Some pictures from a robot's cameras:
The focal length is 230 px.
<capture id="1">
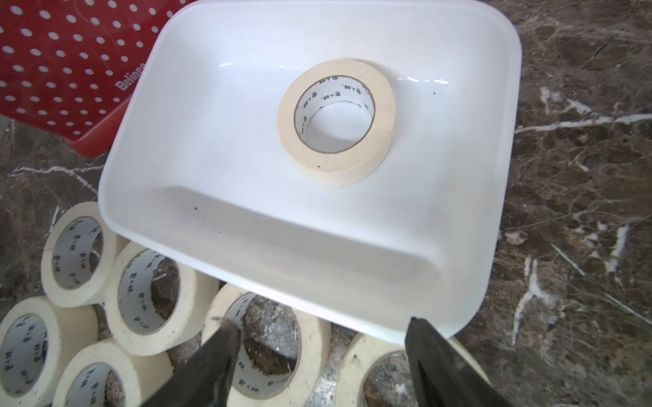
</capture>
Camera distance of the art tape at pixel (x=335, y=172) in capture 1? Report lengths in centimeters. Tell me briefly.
Close to 20.8 cm.
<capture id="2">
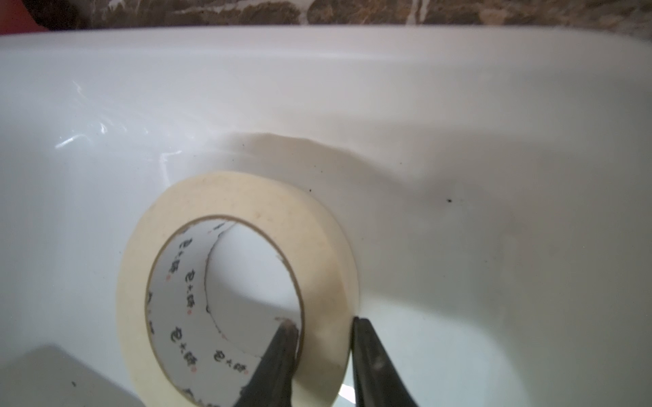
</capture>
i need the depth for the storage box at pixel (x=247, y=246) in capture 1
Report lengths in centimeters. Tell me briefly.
25.2 cm.
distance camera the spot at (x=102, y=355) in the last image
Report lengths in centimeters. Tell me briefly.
Roughly 17.5 cm from the viewpoint.
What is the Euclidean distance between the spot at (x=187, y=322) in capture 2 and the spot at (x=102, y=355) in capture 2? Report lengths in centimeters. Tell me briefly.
About 11.9 cm.
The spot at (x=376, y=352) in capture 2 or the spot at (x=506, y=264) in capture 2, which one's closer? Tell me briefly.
The nearer one is the spot at (x=376, y=352) in capture 2.
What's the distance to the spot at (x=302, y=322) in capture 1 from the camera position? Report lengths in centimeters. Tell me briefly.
19.4 cm or so.
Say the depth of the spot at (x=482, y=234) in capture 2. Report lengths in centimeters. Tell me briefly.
10.9 cm.
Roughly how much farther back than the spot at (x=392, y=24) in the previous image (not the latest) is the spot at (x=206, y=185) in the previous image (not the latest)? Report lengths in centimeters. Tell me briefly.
7.8 cm more distance.
